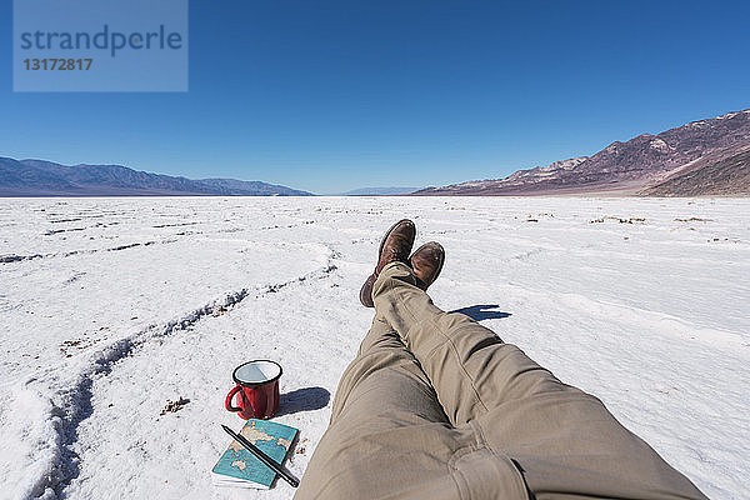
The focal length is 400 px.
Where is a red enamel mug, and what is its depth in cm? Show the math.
Location: (255, 389)
Opposite edges: (245, 419), (266, 360)
Apparent size = sqrt((266 - 245)^2 + (419 - 360)^2) = 63 px
Real size ≈ 9.4 cm
Distance = focal length * real size / apparent size = 400 * 9.4 / 63 = 59.7 cm
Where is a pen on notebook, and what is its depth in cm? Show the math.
Location: (263, 458)
Opposite edges: (221, 425), (298, 485)
Apparent size = sqrt((298 - 221)^2 + (485 - 425)^2) = 98 px
Real size ≈ 12.2 cm
Distance = focal length * real size / apparent size = 400 * 12.2 / 98 = 49.8 cm
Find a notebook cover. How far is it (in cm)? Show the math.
Location: (246, 461)
Opposite edges: (216, 485), (288, 425)
Apparent size = sqrt((288 - 216)^2 + (485 - 425)^2) = 94 px
Real size ≈ 12.1 cm
Distance = focal length * real size / apparent size = 400 * 12.1 / 94 = 51.5 cm
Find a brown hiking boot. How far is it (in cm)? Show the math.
Location: (390, 254)
Opposite edges: (361, 301), (410, 221)
Apparent size = sqrt((410 - 361)^2 + (301 - 221)^2) = 94 px
Real size ≈ 27.8 cm
Distance = focal length * real size / apparent size = 400 * 27.8 / 94 = 118.3 cm
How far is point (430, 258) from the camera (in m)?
1.09
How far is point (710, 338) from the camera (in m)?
0.85
